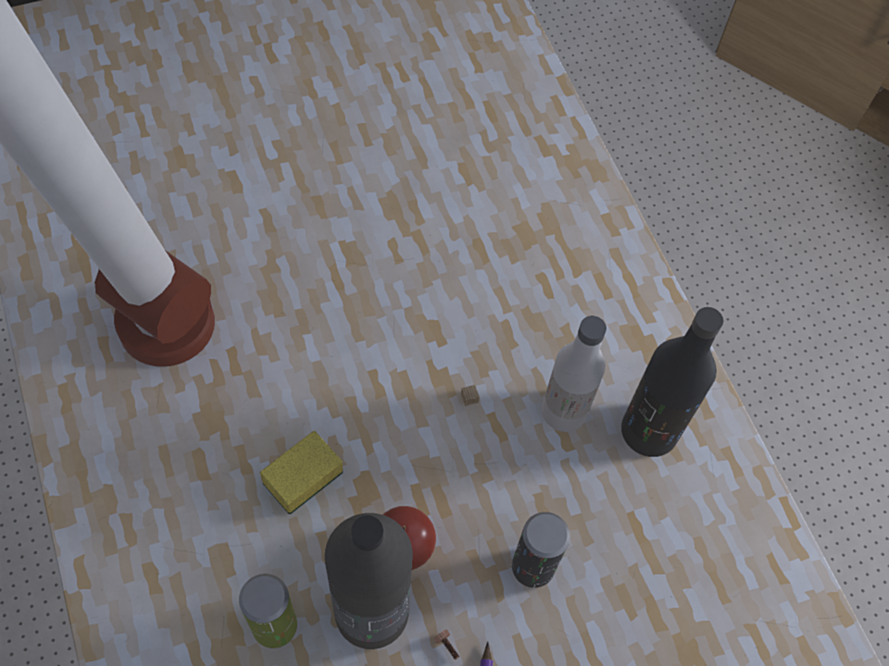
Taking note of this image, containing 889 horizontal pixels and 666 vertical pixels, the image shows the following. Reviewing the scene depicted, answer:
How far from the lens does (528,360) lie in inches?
58.04

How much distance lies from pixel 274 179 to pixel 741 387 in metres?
1.31

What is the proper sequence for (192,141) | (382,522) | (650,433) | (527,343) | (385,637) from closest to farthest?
(382,522)
(385,637)
(650,433)
(527,343)
(192,141)

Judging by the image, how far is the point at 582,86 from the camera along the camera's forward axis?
2853 mm

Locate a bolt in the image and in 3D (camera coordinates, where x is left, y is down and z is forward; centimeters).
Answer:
[446, 643], at (-0.3, 36.1, 128.2)

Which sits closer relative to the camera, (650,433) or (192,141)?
(650,433)

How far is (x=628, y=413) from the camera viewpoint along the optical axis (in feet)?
4.56

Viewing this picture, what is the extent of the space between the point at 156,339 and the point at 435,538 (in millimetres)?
447

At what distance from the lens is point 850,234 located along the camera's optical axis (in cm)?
267.3

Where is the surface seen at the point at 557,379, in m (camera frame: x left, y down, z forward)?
(-0.136, 0.056, 1.325)

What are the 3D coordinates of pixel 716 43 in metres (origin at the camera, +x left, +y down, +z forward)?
(-0.726, -0.775, 2.944)

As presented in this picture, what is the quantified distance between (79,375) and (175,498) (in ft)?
0.72

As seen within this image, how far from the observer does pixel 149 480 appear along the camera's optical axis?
1.37 m

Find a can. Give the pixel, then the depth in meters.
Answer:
(269,610), 1.170 meters

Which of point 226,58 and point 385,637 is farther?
point 226,58

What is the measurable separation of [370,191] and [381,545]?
2.234ft

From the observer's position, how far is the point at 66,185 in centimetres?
106.9

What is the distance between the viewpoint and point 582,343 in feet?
4.10

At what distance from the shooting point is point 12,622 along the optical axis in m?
2.15
